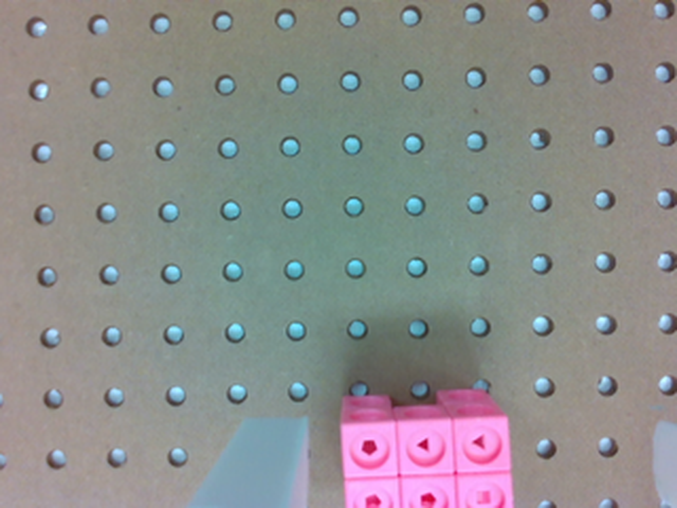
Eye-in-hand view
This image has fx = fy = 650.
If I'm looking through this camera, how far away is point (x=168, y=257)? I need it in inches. Roughly 10.5 in.
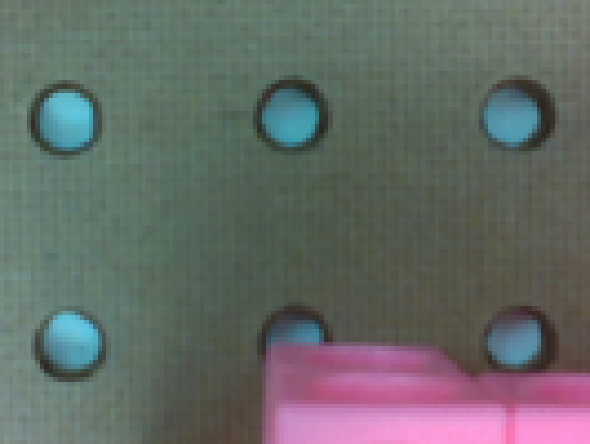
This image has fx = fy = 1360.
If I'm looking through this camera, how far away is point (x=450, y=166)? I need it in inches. Roughly 6.0 in.
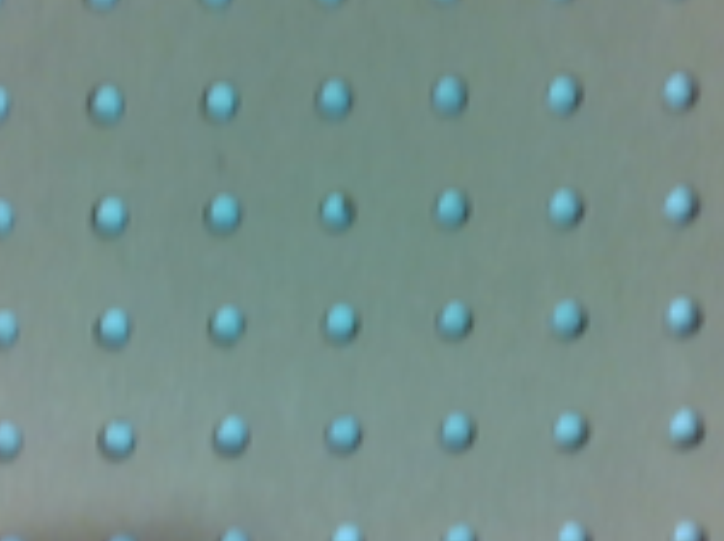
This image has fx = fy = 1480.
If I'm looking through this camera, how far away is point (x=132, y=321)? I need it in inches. Roughly 12.9 in.
